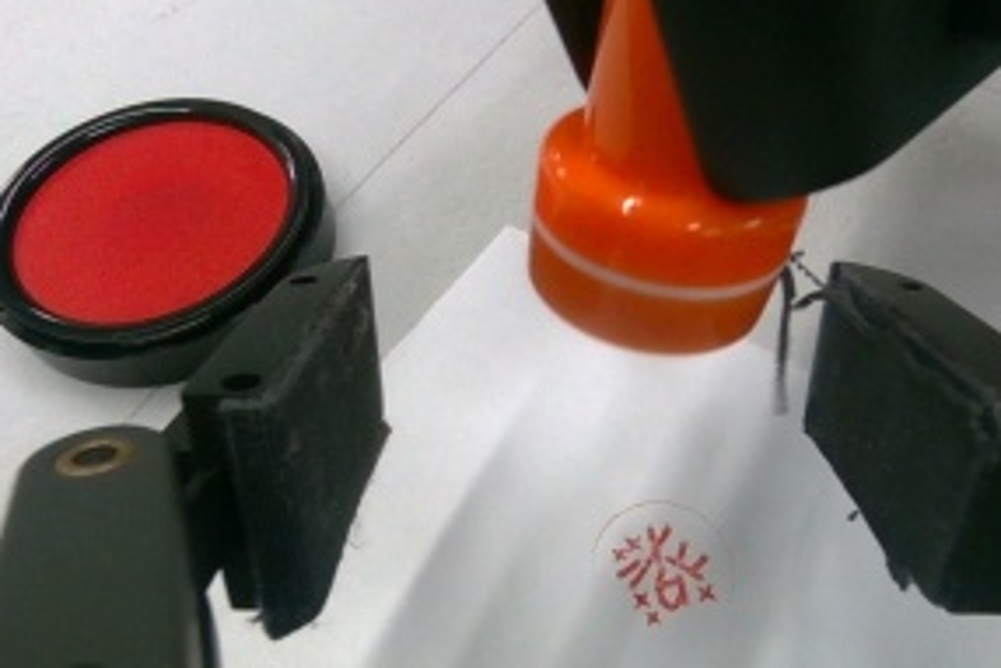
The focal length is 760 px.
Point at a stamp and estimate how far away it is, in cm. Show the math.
Location: (652, 232)
Endpoints: (552, 126), (799, 226)
Span in pixels = √((799 - 552)² + (226 - 126)²) = 266 px
Actual span ≈ 2.5 cm
Distance from the camera = focal length × actual span / span in pixels = 760 × 2.5 / 266 = 7.1 cm
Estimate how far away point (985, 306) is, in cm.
15.6
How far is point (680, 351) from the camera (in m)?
0.078
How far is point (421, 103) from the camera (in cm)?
18.9
